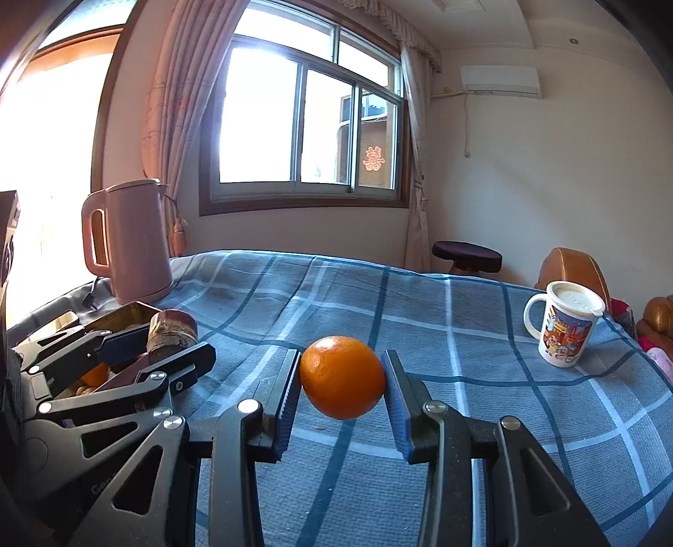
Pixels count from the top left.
A tight bounding box around the pink kettle must grow to also include the large orange at (342, 373). Which side edge has to be pushed outward, the right or left one?
1. right
2. left
1

Moving at the same steady speed straight from the camera, which could the gripper reach first, the large orange at (342, 373) or the pink kettle?
1. the pink kettle
2. the large orange
2

Which of the large orange at (342, 373) or the pink kettle could the wrist camera touch with a longer straight move?
1. the large orange
2. the pink kettle
2

Turn this photo 90° to the right: does the pink kettle end up below or above the large orange at (342, 373)?
1. below
2. above
2

